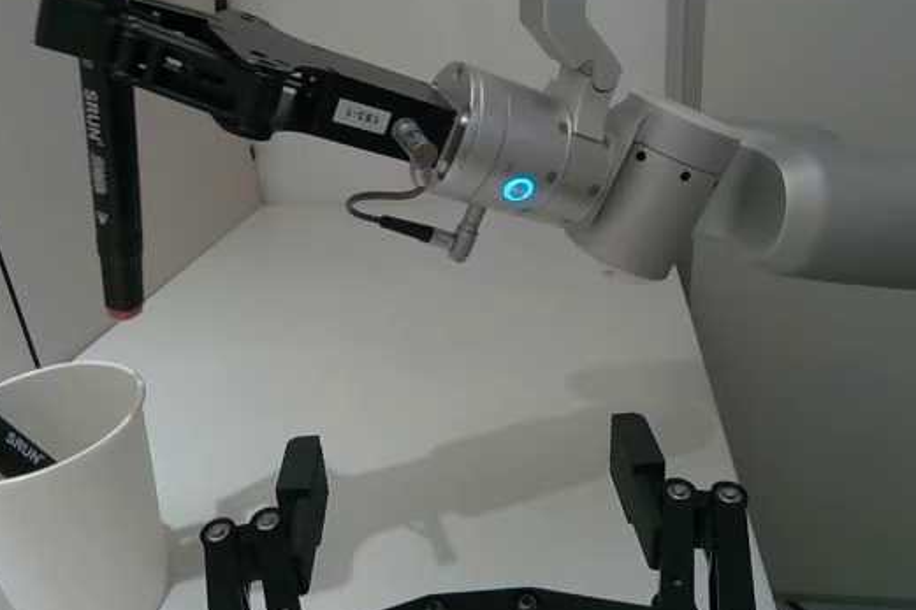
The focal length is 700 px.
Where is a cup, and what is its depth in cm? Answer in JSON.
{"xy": [57, 512], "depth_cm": 27.8}
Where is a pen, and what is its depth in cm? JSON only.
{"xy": [106, 183], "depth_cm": 25.9}
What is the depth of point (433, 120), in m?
0.28
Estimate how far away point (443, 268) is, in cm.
70.8
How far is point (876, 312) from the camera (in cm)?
76.7
